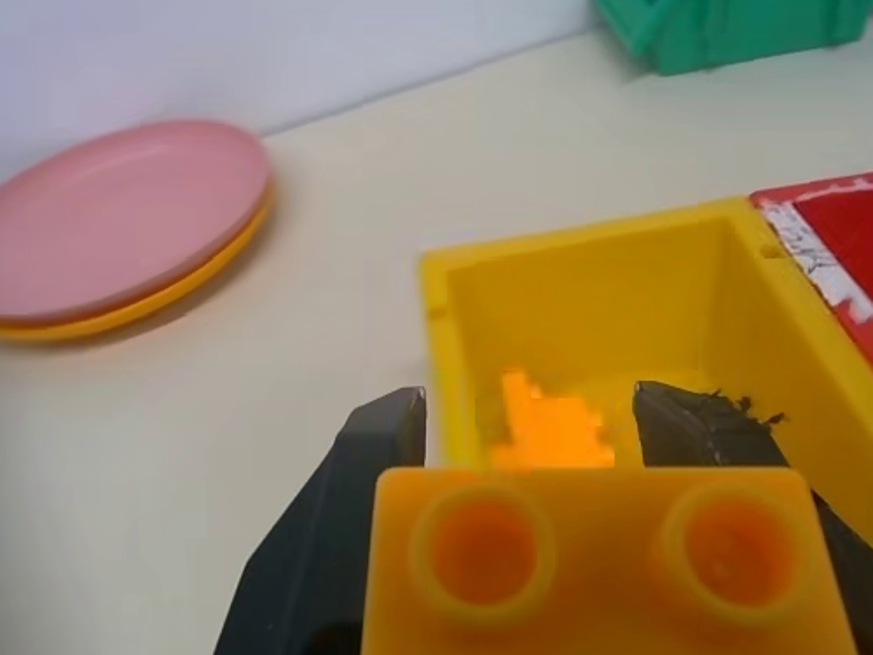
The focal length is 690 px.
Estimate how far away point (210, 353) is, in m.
0.349
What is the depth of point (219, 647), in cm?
6.2
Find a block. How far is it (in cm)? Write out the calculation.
Pixel: (563, 613)
Edge pixels: (365, 614), (844, 614)
Apparent size = 844 − 365 = 479 px
Real size ≈ 4.0 cm
Distance = focal length × real size ÷ apparent size = 690 × 4.0 ÷ 479 = 5.8 cm
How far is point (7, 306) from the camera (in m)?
0.370
